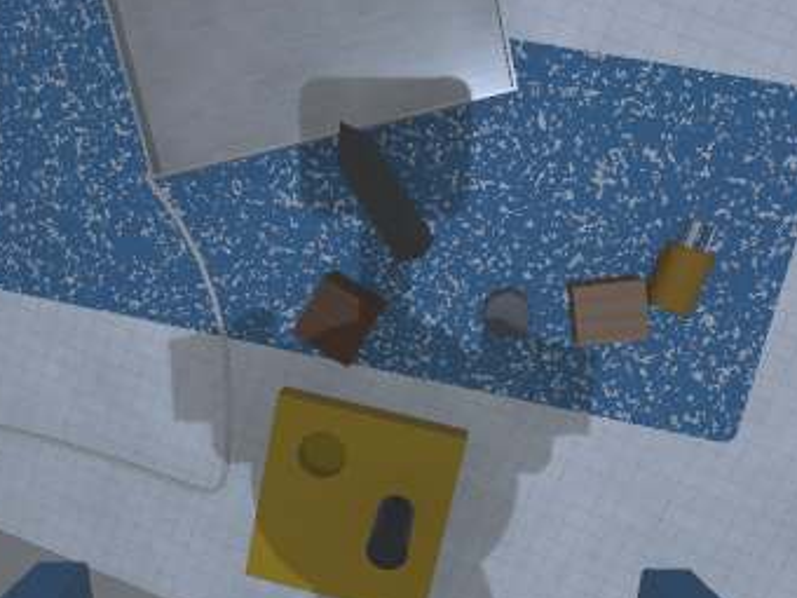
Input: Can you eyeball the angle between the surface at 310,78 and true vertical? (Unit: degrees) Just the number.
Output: 90
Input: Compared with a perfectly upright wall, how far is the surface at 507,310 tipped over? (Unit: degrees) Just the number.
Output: 90
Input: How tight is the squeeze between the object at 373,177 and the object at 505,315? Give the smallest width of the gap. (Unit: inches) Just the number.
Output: 2.2
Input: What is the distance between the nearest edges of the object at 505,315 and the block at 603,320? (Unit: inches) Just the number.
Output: 1.1
